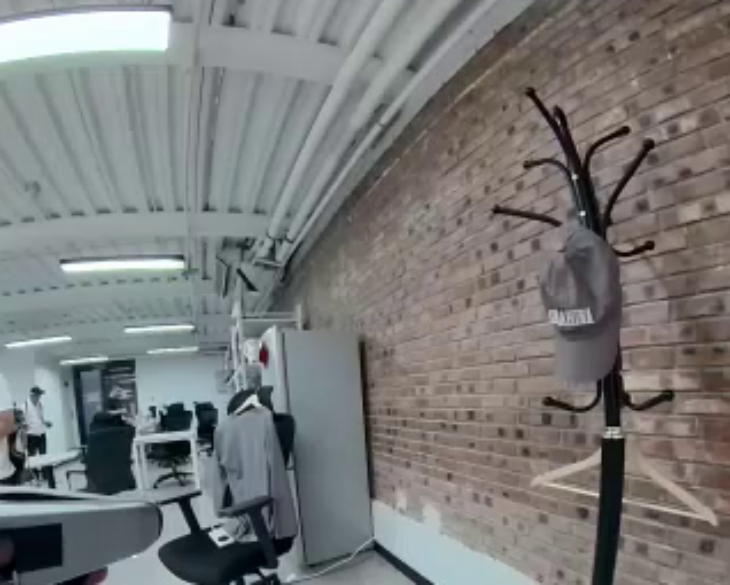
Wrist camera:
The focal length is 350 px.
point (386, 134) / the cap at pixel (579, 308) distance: 195 centimetres
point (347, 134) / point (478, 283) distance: 124 centimetres
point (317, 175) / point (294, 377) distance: 148 centimetres
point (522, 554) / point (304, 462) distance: 137 centimetres
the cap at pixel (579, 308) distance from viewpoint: 56 centimetres
